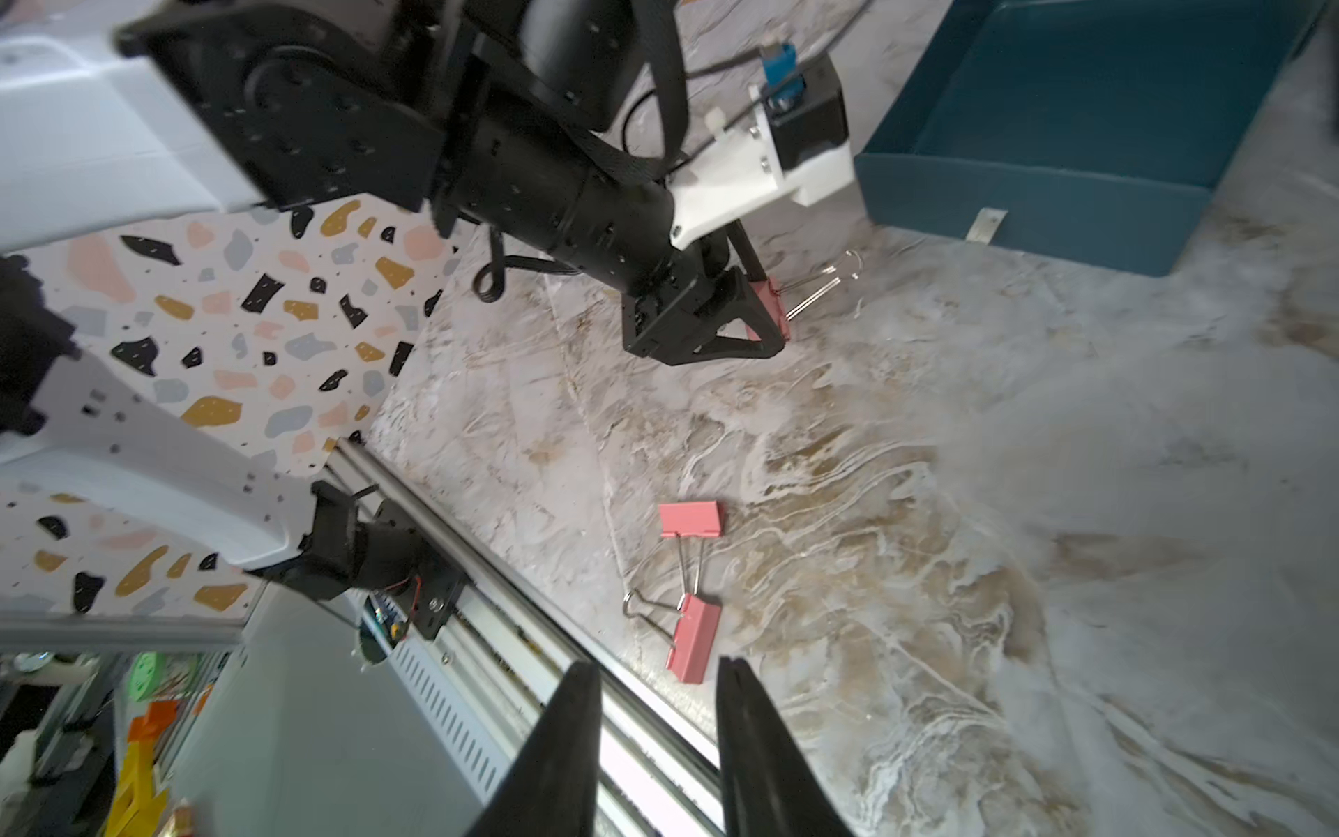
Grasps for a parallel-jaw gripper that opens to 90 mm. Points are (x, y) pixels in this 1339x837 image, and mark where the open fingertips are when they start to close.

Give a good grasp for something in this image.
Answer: [[694, 554], [695, 492]]

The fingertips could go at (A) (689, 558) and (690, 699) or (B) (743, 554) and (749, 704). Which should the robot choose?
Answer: A

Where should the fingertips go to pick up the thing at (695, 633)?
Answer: [[675, 684], [711, 588]]

